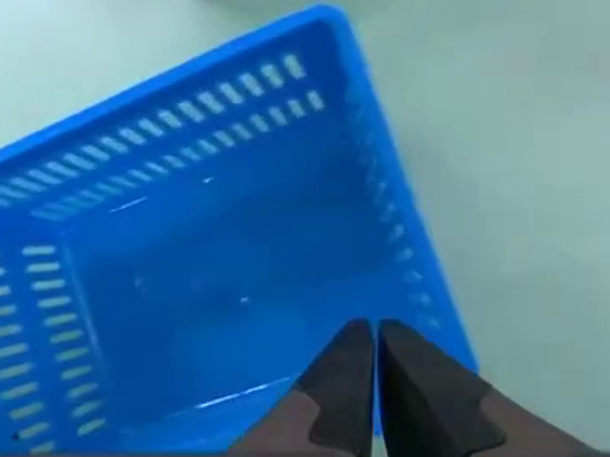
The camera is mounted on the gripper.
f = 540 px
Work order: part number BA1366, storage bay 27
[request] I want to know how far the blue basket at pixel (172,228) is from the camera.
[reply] 211 mm.
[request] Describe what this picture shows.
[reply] A blue plastic basket with slotted sides sits empty on a pale greenish-grey surface, with dark gripper fingers reaching in from the bottom edge.
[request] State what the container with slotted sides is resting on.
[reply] The blue plastic basket is resting on a pale, plain surface.
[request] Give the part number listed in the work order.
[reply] The part number is BA1366.
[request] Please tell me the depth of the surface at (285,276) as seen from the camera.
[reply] 202 mm.
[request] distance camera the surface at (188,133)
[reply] 187 mm.
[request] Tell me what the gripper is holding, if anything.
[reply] The gripper doesn't appear to be holding anything.
